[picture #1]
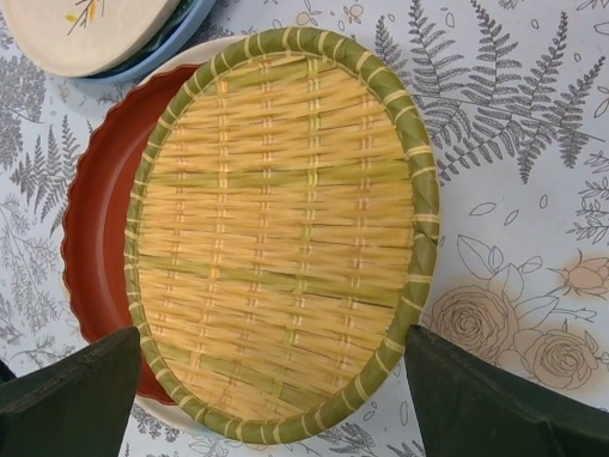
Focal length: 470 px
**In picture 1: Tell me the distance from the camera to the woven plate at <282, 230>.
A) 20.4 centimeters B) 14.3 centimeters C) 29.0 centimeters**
A) 20.4 centimeters

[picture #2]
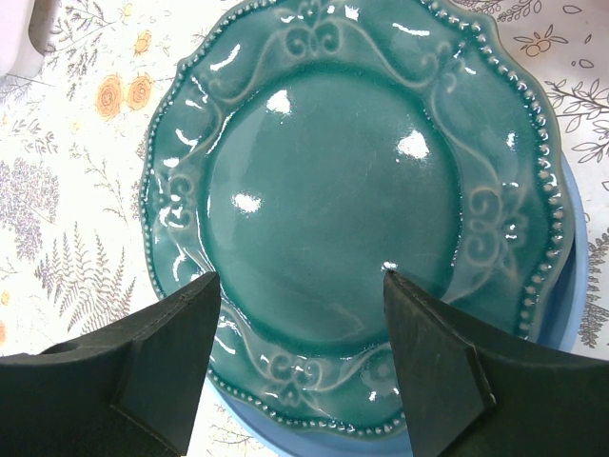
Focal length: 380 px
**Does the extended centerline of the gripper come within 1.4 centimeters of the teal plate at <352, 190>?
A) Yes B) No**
B) No

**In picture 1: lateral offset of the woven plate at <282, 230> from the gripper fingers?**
0.4 centimeters right

